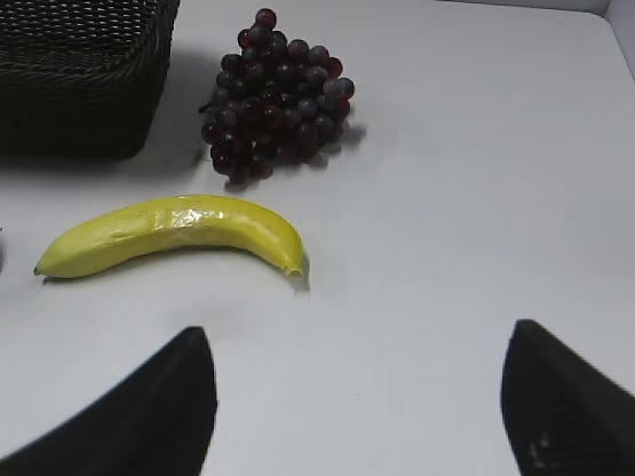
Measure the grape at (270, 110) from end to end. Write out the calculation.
Physical size ~ 14.1 cm
Edges: (226, 175), (316, 45)
Size in the image = sqrt((316 - 226)**2 + (175 - 45)**2) = 158 px
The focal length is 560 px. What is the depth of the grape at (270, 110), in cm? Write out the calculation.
Depth = focal length * physical size / size in the image = 560 * 14.1 / 158 = 50.0 cm
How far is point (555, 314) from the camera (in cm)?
43.2
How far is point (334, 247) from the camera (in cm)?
45.8
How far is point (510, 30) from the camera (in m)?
0.67
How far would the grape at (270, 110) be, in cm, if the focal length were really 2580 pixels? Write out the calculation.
Depth = focal length * physical size / size in the image = 2580 * 14.1 / 158 = 230.2 cm
